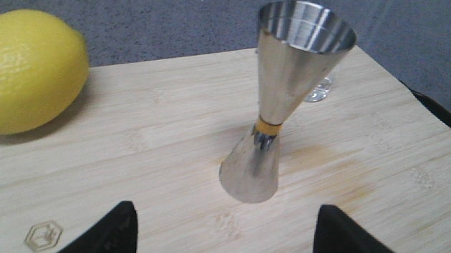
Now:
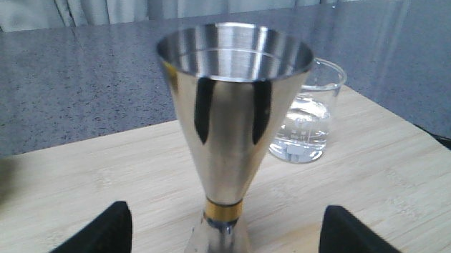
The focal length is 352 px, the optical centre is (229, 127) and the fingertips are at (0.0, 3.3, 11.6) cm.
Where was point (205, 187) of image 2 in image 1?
[262, 111]
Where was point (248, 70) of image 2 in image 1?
[308, 37]
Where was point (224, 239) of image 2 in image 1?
[265, 147]
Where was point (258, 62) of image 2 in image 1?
[316, 33]
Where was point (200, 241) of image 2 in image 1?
[248, 146]
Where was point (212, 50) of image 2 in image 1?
[289, 18]
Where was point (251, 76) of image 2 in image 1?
[309, 42]
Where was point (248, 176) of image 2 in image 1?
[292, 109]
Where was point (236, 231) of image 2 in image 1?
[273, 143]
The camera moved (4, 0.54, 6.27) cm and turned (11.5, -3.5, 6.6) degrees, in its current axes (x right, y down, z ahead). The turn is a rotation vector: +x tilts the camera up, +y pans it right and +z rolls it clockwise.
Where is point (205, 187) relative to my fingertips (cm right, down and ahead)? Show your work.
In image 1: (262, 111)
Lens distortion: small
Corrected for the turn = (262, 111) rotated by (-11.5, 3.5, -6.6) degrees = (286, 177)
Parallax in x = 286 − 205 = 81 px
Pixels from centre = 286 − 229 = 57 px
Depth = (focal length × move right − pixels from centre × move ahead) / parallax = (352 × 4 − 57 × 6.27) / 81 = (1408 − 357.39) / 81 = 1050.61 / 81 = 13.0 cm
Right of the camera = (x − centre x) × depth / focal length = (205 − 229) × 13.0 / 352 = -0.9 cm
Down from the camera = (y − centre y) × depth / focal length = (187 − 127) × 13.0 / 352 = 2.2 cm
From the fingertips = (right, down, depth) − fingertips = (-0.9, 2.2, 13.0) − (0.0, 3.3, 11.6) = (-0.9, -1.1, 1.4) cm
Between the fingers? no
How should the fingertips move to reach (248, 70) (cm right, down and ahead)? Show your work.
In image 1: (308, 37)
Lens distortion: small
Corrected for the turn = (308, 37) rotated by (-11.5, 3.5, -6.6) degrees = (321, 99)
Parallax in x = 321 − 248 = 73 px
Pixels from centre = 321 − 229 = 92 px
Depth = (focal length × move right − pixels from centre × move ahead) / parallax = (352 × 4 − 92 × 6.27) / 73 = (1408 − 576.84) / 73 = 831.16 / 73 = 11.4 cm
Right of the camera = (x − centre x) × depth / focal length = (248 − 229) × 11.4 / 352 = 0.6 cm
Down from the camera = (y − centre y) × depth / focal length = (70 − 127) × 11.4 / 352 = -1.8 cm
From the fingertips = (right, down, depth) − fingertips = (0.6, -1.8, 11.4) − (0.0, 3.3, 11.6) = (0.6, -5.1, -0.2) cm
Between the fingers? no
